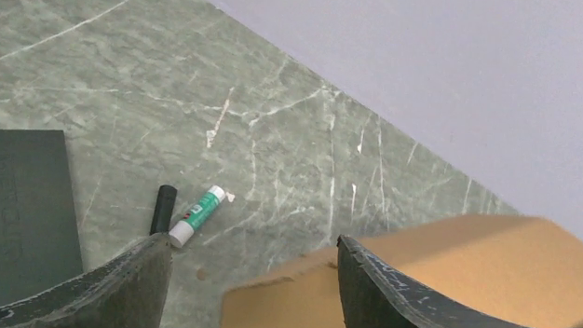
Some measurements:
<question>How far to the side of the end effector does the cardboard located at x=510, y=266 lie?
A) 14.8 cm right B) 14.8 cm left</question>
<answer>A</answer>
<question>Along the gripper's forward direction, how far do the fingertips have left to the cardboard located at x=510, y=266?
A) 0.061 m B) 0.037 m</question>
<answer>B</answer>
